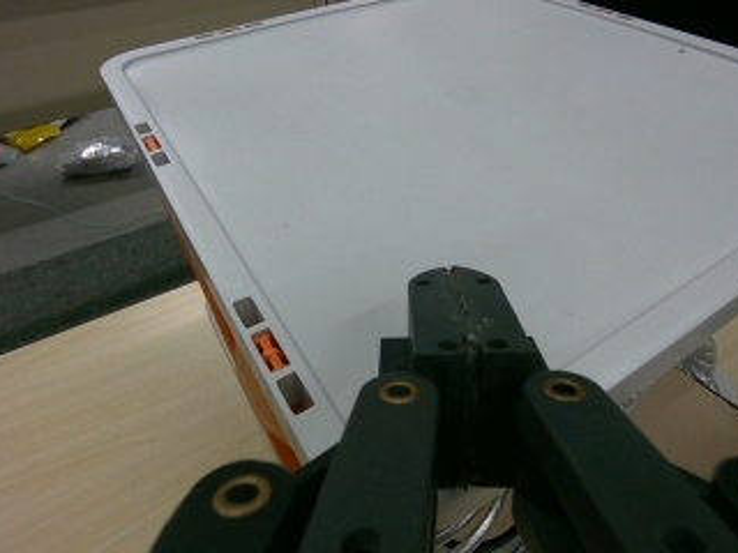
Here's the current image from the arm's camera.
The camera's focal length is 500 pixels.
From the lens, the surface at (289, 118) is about one hundred ninety-four millimetres away.
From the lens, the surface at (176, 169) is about one hundred sixty-seven millimetres away.
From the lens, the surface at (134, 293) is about one thousand three hundred forty-one millimetres away.
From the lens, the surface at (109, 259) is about one thousand four hundred fifty-five millimetres away.
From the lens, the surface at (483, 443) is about seventy-seven millimetres away.
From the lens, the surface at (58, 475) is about two hundred eighty-one millimetres away.
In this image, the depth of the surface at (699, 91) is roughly one hundred ninety millimetres.
